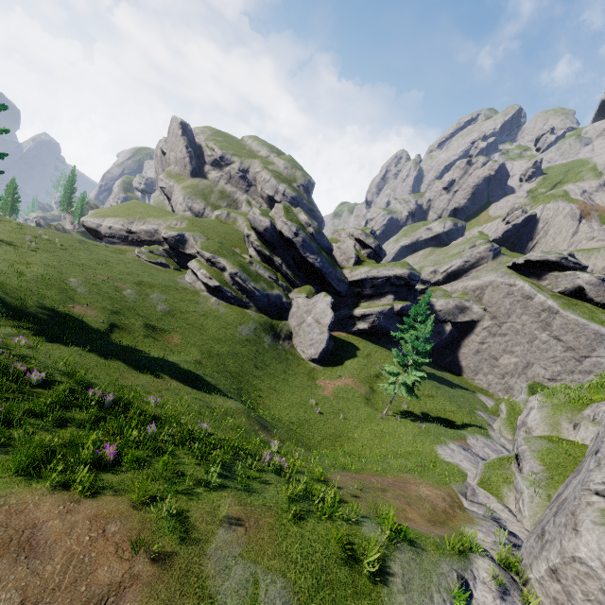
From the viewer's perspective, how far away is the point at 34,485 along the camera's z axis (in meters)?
7.56

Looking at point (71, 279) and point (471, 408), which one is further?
point (471, 408)

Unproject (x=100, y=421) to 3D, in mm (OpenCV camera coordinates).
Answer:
(-8428, 4954, 12633)

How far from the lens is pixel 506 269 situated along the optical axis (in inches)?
2028

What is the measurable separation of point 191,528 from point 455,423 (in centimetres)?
3202

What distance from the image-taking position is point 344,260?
5047cm

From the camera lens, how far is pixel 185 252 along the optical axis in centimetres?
4700

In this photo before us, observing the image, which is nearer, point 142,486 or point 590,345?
point 142,486

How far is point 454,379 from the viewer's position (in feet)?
154

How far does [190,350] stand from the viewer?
28422mm

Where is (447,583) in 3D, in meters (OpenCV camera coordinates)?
(4.23, 8.19, 8.81)

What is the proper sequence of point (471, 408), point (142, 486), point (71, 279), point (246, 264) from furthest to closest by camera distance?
point (246, 264) → point (471, 408) → point (71, 279) → point (142, 486)

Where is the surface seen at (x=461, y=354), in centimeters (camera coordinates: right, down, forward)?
(2722, 880, 5169)

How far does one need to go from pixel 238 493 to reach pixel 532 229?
269 ft

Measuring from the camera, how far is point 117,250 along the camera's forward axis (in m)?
42.8

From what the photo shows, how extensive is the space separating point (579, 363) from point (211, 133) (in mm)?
83123

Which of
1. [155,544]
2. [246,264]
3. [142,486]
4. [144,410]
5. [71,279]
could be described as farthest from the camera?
[246,264]

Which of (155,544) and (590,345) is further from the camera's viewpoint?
(590,345)

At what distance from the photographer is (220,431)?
16.6 metres

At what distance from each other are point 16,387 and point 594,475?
68.7 feet

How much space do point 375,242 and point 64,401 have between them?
4992cm

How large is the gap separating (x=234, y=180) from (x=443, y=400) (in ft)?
196

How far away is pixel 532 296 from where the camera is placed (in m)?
44.5
